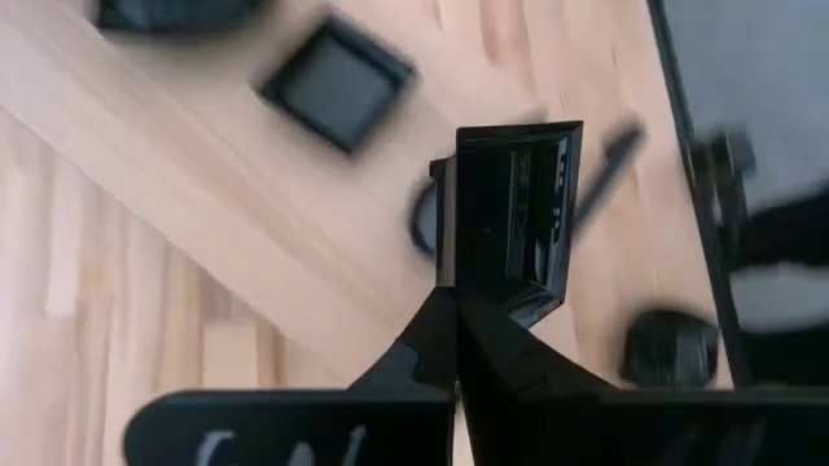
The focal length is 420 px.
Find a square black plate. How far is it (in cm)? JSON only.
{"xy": [338, 83], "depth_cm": 22.2}
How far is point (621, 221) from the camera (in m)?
0.412
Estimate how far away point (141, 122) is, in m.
0.221
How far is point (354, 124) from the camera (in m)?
0.219
